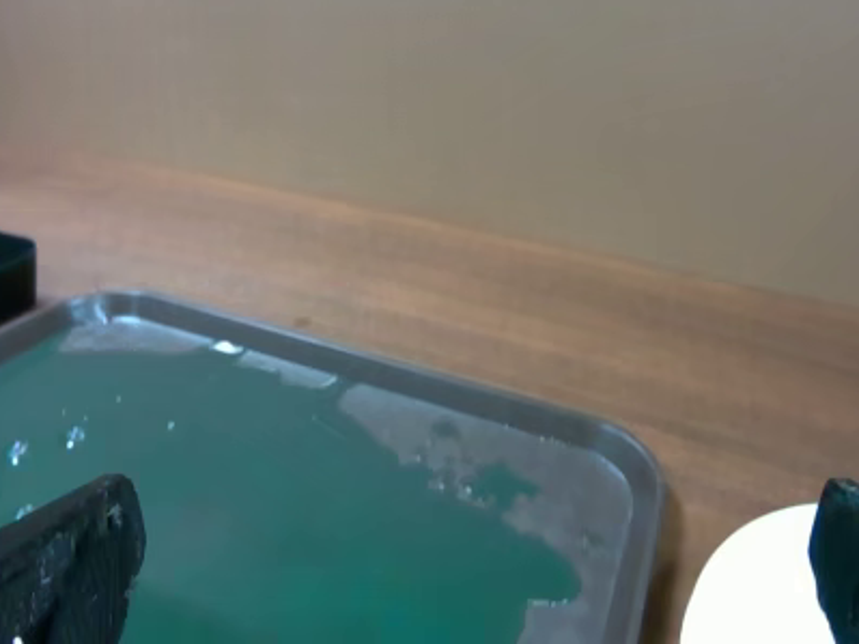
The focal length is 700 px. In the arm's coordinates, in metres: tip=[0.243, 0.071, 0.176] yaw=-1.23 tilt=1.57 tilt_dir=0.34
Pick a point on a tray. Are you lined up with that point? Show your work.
Tray: at (457, 427)
Going straight down, the gripper lands: below the picture
Offset right in the picture ≈ 0.000 m
Offset up in the picture ≈ 0.247 m
Picture right, in the arm's axes = (cos(yaw), sin(yaw)) = (cos(-1.23), sin(-1.23)) = (0.334, -0.942)
Picture up, in the arm's axes = (-sin(yaw), cos(yaw)) = (0.942, 0.334)
Move = offset right · picture right + offset up · picture up = 0.000 · (0.334, -0.942) + 0.247 · (0.942, 0.334) = (0.233, 0.082) m
Goal = tip + move = (0.243, 0.071) + (0.233, 0.082) = (0.476, 0.153) m
Length of the move = √(0.233² + 0.082²) = 0.247 m
Lined up (within 0.02 m)? 0.247 ≥ 0.02, so no
